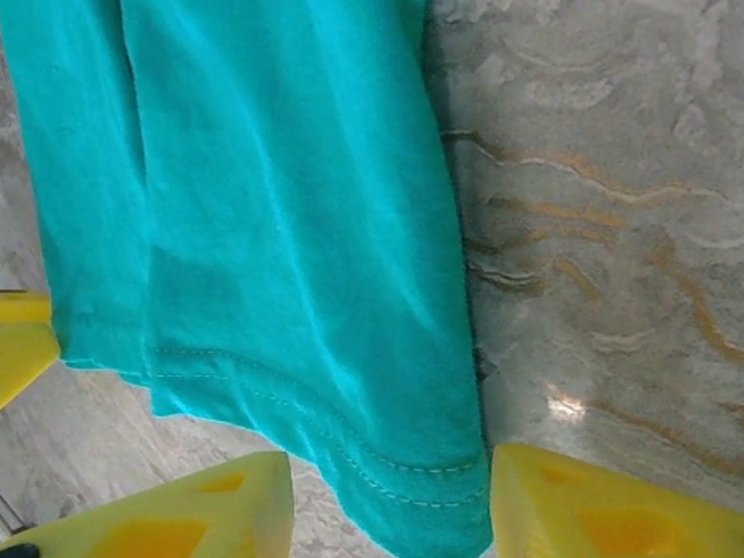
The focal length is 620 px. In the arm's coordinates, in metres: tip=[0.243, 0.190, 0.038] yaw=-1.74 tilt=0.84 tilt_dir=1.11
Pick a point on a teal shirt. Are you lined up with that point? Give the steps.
Teal shirt: at (272, 147)
Spot straight below the gripper: (462, 436)
Offset right in the picture: about -0.045 m
Offset up in the picture: about 0.047 m
Picture right, in the arm's axes = (cos(yaw), sin(yaw)) = (cos(-1.74), sin(-1.74)) = (-0.168, -0.986)
Picture up, in the arm's axes = (-sin(yaw), cos(yaw)) = (0.986, -0.168)
Move = offset right * picture right + offset up * picture up = -0.045 * (-0.168, -0.986) + 0.047 * (0.986, -0.168) = (0.054, 0.036) m
New position = tip + move = (0.243, 0.190) + (0.054, 0.036) = (0.297, 0.226) m
Distance to move = sqrt(0.054^2 + 0.036^2) = 0.065 m
Lined up (within 0.02 m)? 0.065 >= 0.02, so no
